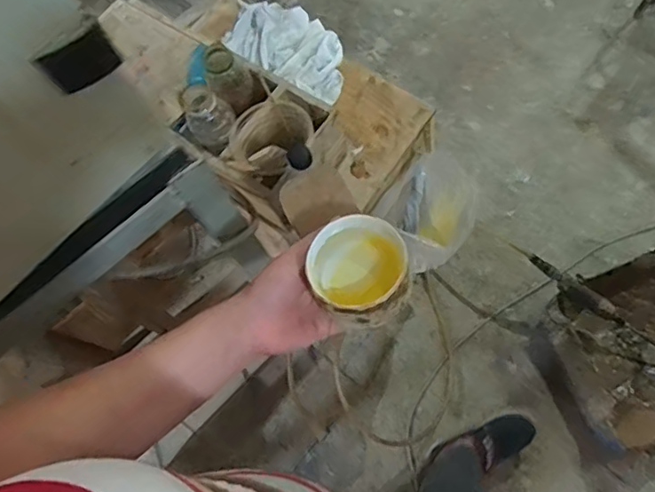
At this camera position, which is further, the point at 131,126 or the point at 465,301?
the point at 465,301

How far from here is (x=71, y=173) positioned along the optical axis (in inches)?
16.97

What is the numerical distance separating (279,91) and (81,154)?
0.42 meters

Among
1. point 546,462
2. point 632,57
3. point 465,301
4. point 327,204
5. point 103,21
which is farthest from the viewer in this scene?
point 632,57

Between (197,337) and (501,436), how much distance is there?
910mm

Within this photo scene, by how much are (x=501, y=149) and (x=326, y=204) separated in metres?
1.15

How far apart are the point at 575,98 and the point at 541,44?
8.78 inches

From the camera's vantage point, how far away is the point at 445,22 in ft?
5.55

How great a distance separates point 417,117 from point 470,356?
0.63 meters

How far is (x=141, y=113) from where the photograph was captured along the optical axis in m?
0.44

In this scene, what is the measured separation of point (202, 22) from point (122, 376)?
82.2 centimetres

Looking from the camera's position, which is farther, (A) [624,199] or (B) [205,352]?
(A) [624,199]

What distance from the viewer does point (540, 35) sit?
5.364 ft

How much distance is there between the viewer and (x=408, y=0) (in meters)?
1.73

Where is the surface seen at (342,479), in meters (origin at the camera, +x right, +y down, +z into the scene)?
(0.039, 0.521, 1.263)

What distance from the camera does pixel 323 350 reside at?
4.420ft

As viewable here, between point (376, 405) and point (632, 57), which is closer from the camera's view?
point (376, 405)

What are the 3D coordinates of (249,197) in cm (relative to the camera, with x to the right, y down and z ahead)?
(-11.2, -7.3, 81.2)

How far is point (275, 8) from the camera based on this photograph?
0.94 m

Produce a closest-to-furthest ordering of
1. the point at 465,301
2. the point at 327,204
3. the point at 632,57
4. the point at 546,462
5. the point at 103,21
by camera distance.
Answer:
the point at 327,204 → the point at 103,21 → the point at 546,462 → the point at 465,301 → the point at 632,57

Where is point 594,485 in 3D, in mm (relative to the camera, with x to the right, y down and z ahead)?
(598, 533, 1190)

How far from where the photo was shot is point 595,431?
1.17 m

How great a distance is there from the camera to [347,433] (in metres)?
1.29
